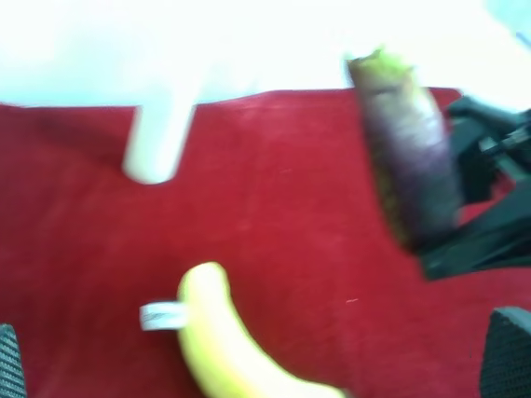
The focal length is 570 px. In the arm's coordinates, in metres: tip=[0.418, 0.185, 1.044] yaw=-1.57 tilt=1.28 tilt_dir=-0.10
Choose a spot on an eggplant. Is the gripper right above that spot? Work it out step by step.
Eggplant: at (403, 126)
Going straight down, the gripper lands: below the picture
Error right in the picture ≈ 0.100 m
Error up in the picture ≈ 0.184 m
Picture right, in the arm's axes = (cos(yaw), sin(yaw)) = (cos(-1.57), sin(-1.57)) = (0.001, -1.000)
Picture up, in the arm's axes = (-sin(yaw), cos(yaw)) = (1.000, 0.001)
Move = error right × picture right + error up × picture up = 0.100 × (0.001, -1.000) + 0.184 × (1.000, 0.001) = (0.184, -0.100) m
Target = tip + move = (0.418, 0.185) + (0.184, -0.100) = (0.602, 0.085) m
Length of the move = √(0.184² + (-0.100)²) = 0.209 m
Lined up (within 0.02 m)? 0.209 ≥ 0.02, so no
